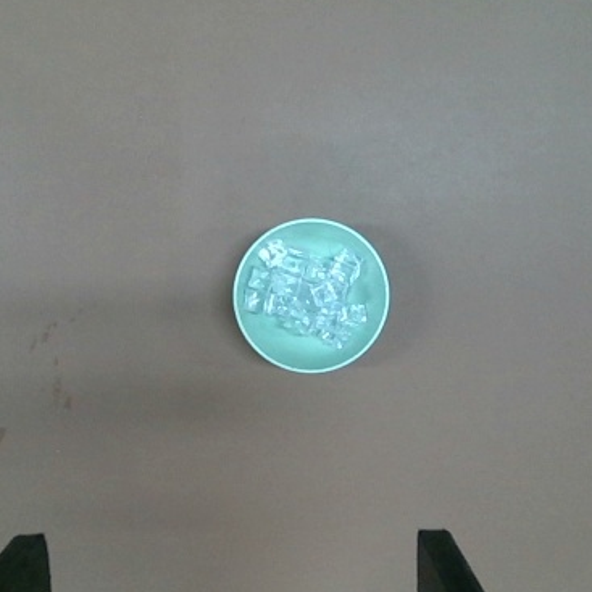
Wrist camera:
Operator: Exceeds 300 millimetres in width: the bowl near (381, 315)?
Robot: no
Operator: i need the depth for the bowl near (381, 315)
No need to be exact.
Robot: about 21 inches
